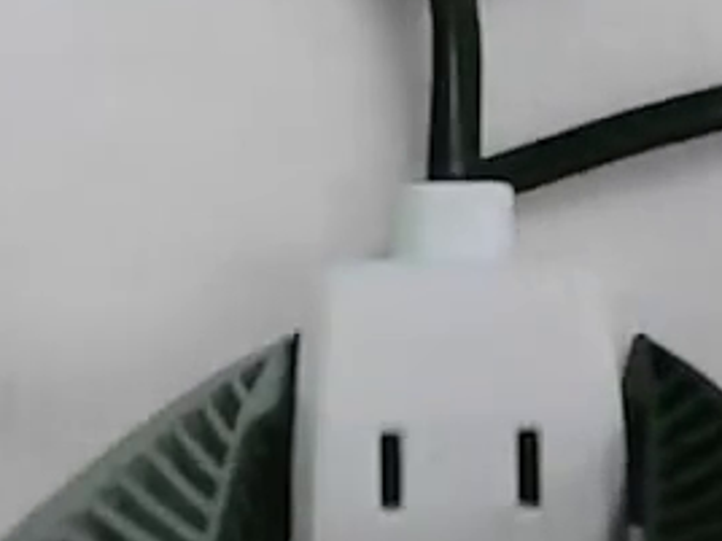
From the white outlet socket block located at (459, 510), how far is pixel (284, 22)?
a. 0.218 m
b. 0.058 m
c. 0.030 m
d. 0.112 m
b.
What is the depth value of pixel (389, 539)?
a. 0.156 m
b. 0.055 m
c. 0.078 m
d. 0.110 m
d.
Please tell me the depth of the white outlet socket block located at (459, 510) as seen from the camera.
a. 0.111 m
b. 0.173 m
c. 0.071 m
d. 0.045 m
a.
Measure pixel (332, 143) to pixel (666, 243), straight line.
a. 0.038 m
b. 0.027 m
a.
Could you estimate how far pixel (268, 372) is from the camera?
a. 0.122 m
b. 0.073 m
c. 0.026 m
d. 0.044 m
a.
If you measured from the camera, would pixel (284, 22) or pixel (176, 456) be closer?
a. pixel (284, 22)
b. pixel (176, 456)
b.
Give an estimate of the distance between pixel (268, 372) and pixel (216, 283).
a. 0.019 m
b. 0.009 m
a.
